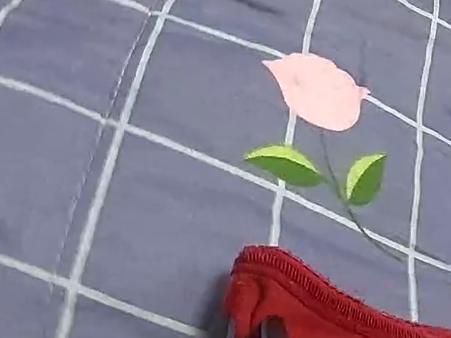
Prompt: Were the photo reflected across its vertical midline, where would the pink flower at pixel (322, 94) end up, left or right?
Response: left

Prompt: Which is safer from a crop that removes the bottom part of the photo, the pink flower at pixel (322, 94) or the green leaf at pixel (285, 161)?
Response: the pink flower

